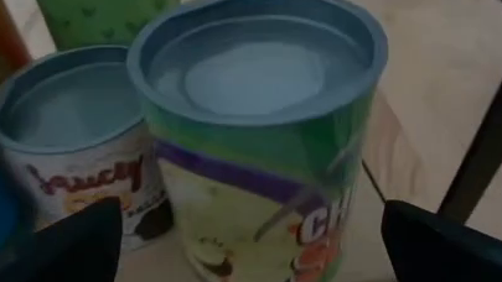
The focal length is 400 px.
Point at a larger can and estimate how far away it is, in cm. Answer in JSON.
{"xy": [257, 62], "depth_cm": 12.1}
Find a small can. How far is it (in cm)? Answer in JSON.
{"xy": [65, 125], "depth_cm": 14.2}
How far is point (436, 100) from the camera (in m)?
0.28
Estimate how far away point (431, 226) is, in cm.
8.7
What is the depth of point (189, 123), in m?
0.09
